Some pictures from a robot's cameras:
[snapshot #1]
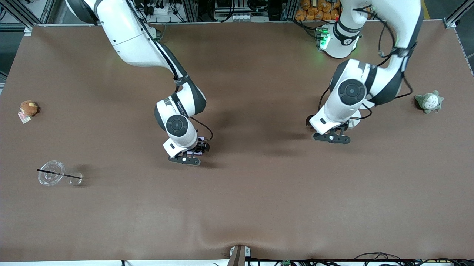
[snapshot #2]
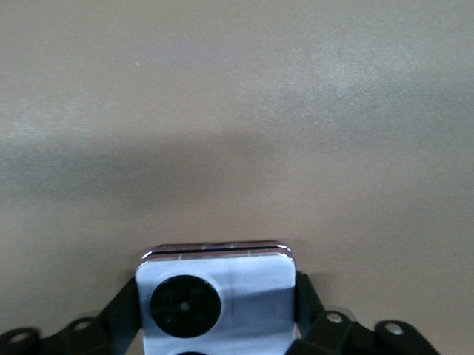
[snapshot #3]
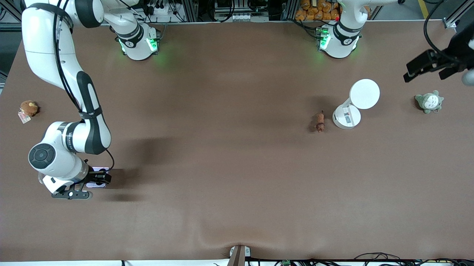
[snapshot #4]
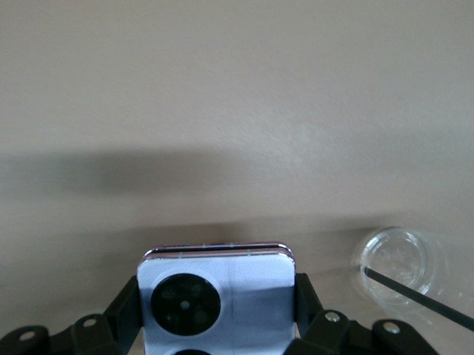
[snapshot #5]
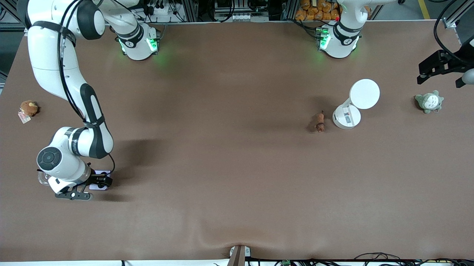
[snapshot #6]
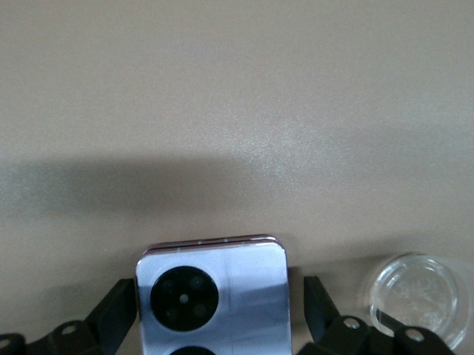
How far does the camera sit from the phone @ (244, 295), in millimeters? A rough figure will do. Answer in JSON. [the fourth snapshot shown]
{"answer_mm": 129}
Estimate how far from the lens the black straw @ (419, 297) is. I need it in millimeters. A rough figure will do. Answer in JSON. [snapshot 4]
{"answer_mm": 169}
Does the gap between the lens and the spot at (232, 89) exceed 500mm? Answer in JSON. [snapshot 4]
{"answer": false}
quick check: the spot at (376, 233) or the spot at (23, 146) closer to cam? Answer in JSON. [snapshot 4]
{"answer": "spot at (23, 146)"}
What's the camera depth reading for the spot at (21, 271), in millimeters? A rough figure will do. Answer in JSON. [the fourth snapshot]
{"answer_mm": 189}
